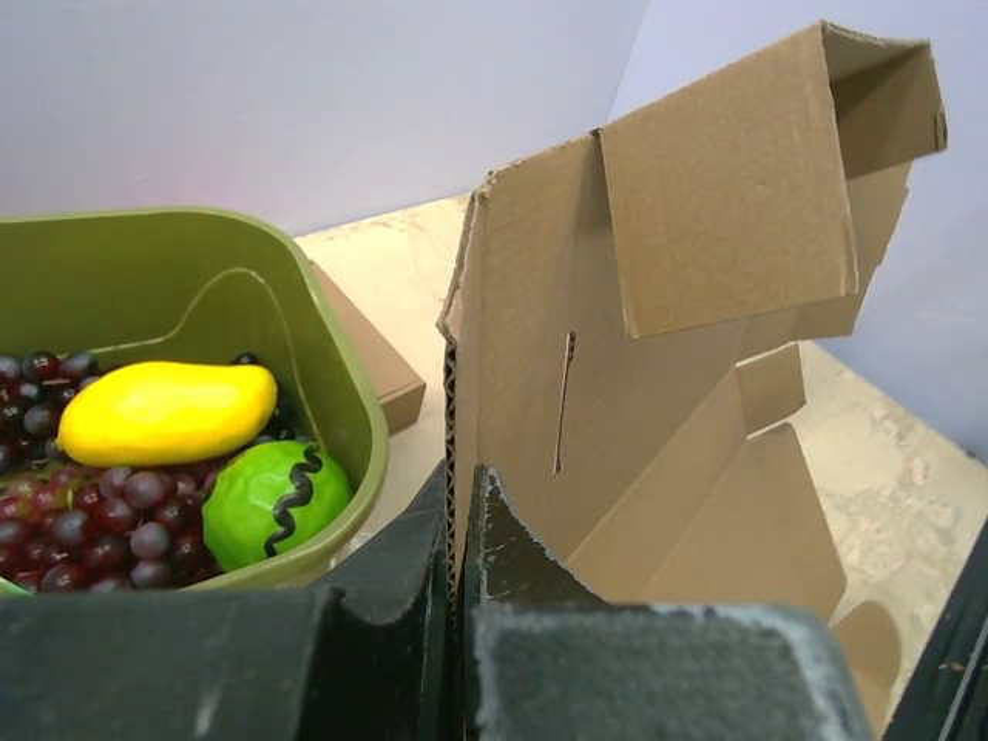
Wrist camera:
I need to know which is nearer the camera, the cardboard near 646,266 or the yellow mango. The cardboard
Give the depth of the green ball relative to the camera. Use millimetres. Roughly 308 mm
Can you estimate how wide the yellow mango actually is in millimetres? Roughly 63 mm
